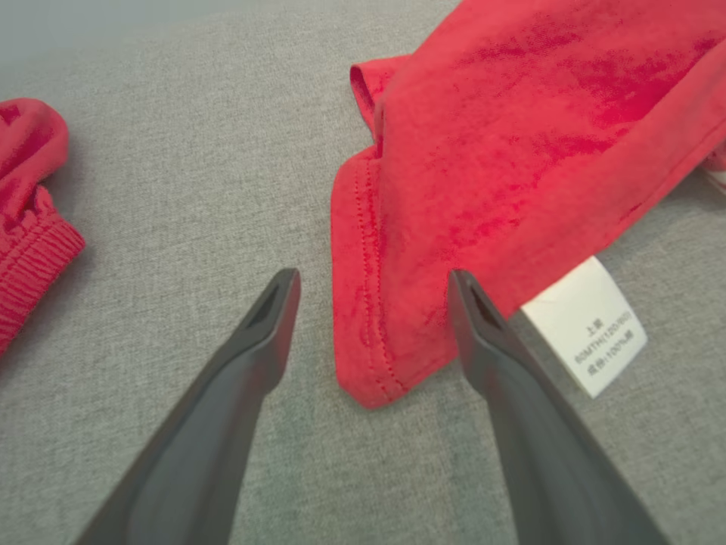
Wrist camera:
[request] Kindly provide the distance between pixel (130, 275) and pixel (305, 373).
(1) 10.3 inches
(2) 3.3 inches
(3) 7.1 inches
(4) 4.9 inches
[reply] (2) 3.3 inches
[request] Tell me how far into the scene pixel (203, 91) sits, measured from the camera.
(1) 1.6 inches
(2) 8.6 inches
(3) 4.9 inches
(4) 2.8 inches
[reply] (2) 8.6 inches
[request] Tell me the distance from the camera to pixel (52, 209).
(1) 3.4 inches
(2) 5.7 inches
(3) 15.3 inches
(4) 9.3 inches
[reply] (2) 5.7 inches
[request] In this picture, how far from the camera is pixel (311, 484)?
(1) 1.3 inches
(2) 2.4 inches
(3) 4.5 inches
(4) 0.7 inches
[reply] (3) 4.5 inches
[request] Which is closest to the camera between pixel (539, 66) and pixel (690, 185)?
(1) pixel (539, 66)
(2) pixel (690, 185)
[reply] (1) pixel (539, 66)
[request] Along the viewing direction, how far away is pixel (305, 373)?
(1) 5.0 inches
(2) 8.1 inches
(3) 3.2 inches
(4) 12.9 inches
[reply] (1) 5.0 inches
[request] Estimate how far pixel (52, 209) lies from pixel (690, 185) in the physical scene.
(1) 46.8 inches
(2) 10.7 inches
(3) 98.1 inches
(4) 22.4 inches
[reply] (2) 10.7 inches
